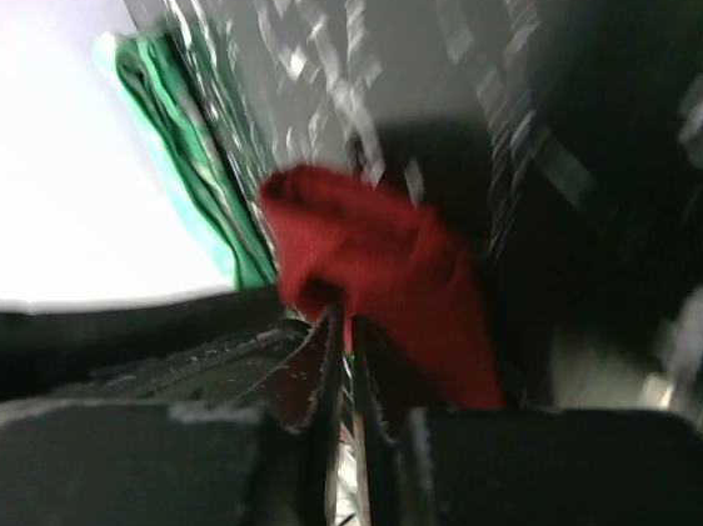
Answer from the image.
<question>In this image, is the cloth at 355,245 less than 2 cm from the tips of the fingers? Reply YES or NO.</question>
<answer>NO</answer>
